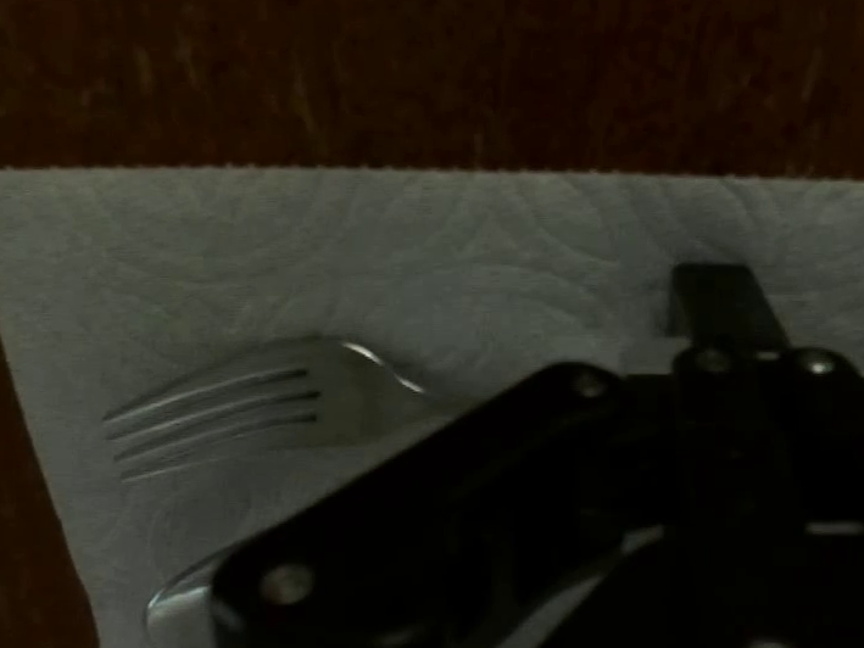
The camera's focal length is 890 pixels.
I'd like the real length of the fork seen at x=310, y=391, please. Roughly is fine. Tell me briefly.
Probably 64 mm.
What's the z-distance of the fork seen at x=310, y=391 from the camera? Roughly is fine. Tell me briefly.
That's 176 mm.
